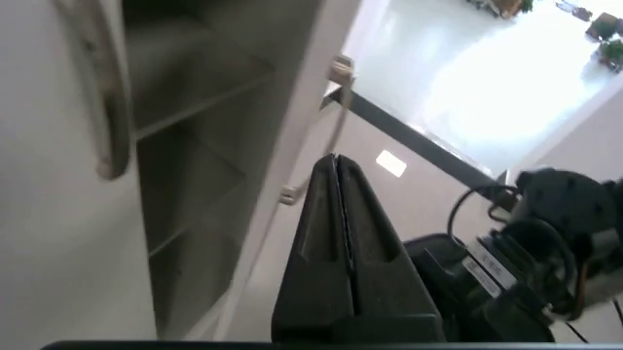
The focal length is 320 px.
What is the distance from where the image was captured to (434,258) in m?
0.33

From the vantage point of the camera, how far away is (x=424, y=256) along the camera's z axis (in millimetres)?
336

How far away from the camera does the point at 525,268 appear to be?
0.26 metres

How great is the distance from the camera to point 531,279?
254 millimetres

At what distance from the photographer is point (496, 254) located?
262 mm
